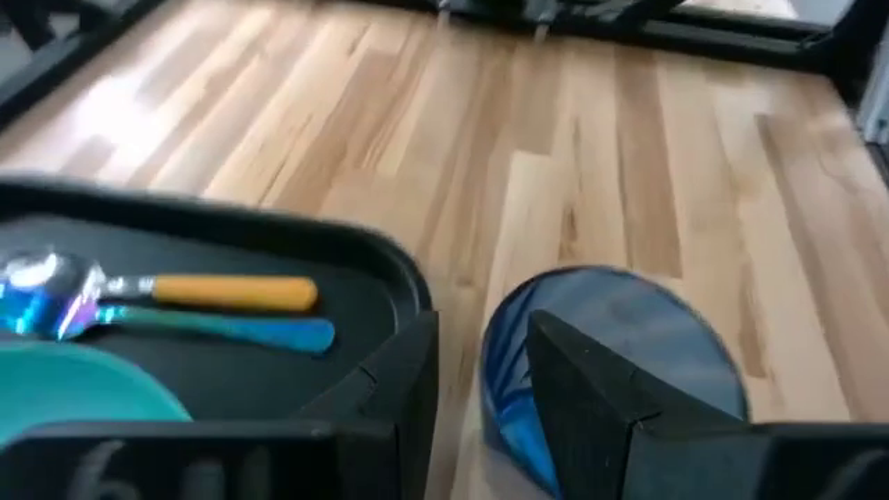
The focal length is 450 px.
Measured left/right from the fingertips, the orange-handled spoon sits 0.143 metres left.
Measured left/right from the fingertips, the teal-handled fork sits 0.125 metres left.
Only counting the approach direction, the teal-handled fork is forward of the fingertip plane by 0.142 metres.
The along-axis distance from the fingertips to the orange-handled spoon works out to 0.157 metres.
